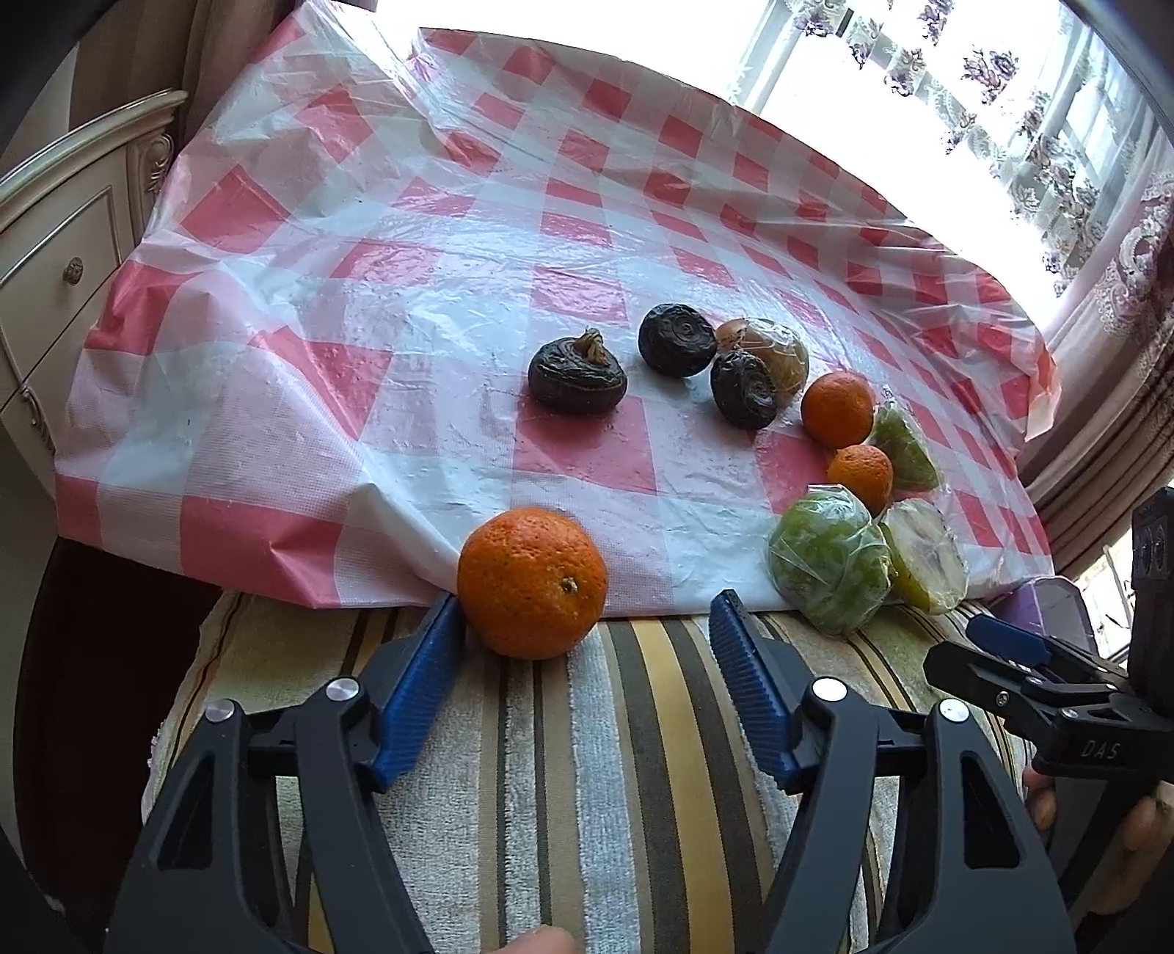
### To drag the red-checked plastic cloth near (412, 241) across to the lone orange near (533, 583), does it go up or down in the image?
Down

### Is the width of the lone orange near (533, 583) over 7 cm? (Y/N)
N

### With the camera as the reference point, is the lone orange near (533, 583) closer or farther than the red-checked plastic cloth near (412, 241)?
Closer

